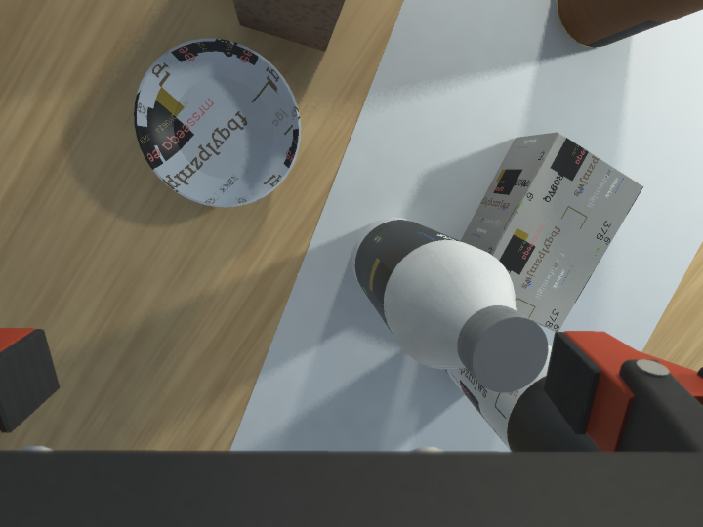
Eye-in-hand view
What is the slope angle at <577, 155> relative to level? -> 0 degrees
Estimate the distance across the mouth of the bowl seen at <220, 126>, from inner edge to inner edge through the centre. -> 9.3cm
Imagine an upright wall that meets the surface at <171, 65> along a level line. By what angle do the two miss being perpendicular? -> 54 degrees
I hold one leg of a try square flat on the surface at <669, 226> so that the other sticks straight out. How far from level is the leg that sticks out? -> 90 degrees
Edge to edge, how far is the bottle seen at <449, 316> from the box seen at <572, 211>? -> 1.1cm
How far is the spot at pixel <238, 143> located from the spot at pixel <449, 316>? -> 17.9cm
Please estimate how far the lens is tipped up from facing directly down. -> 16 degrees
